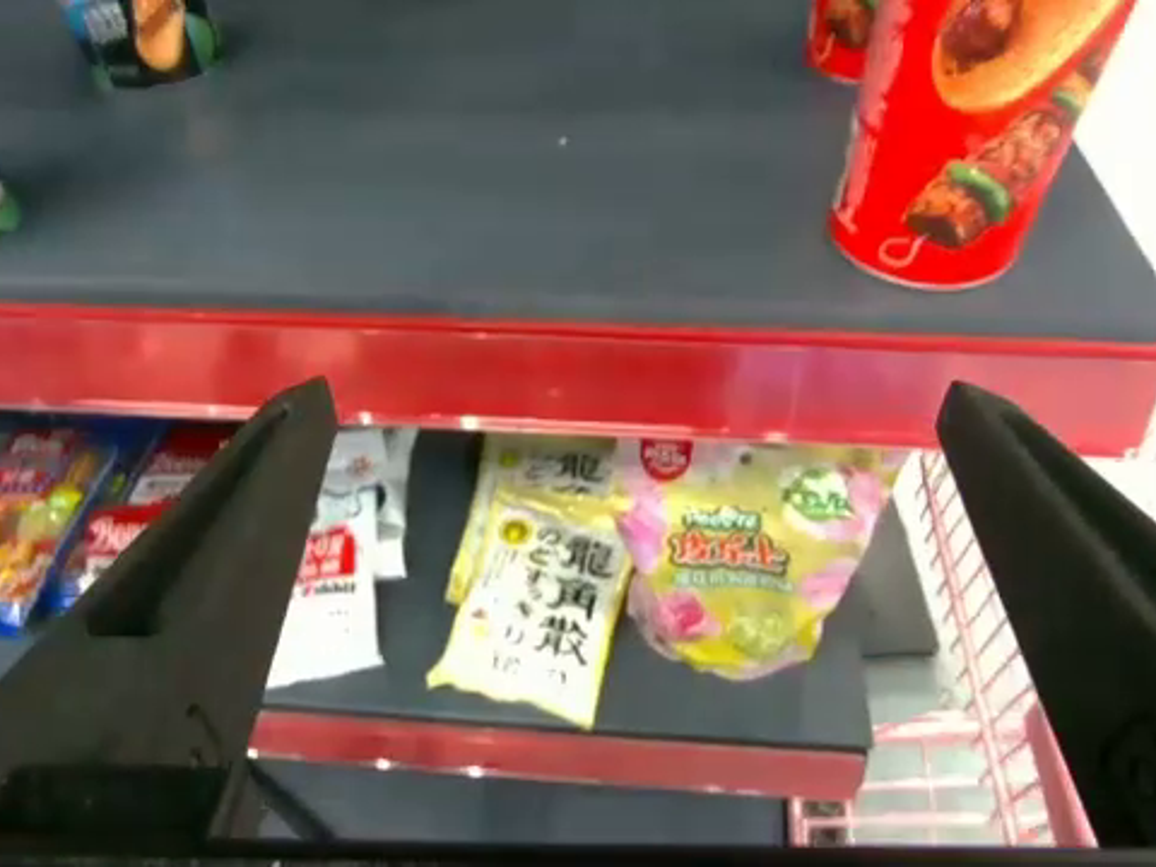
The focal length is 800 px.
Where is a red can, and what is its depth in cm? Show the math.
Location: (986, 63)
Opposite edges: (858, 105), (1064, 153)
Apparent span = √((1064 − 858)² + (153 − 105)²) = 212 px
Actual span ≈ 6.1 cm
Depth = focal length × actual span / apparent span = 800 × 6.1 / 212 = 23.0 cm
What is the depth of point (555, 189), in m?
0.32
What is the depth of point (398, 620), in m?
0.65
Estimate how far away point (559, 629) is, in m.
0.62
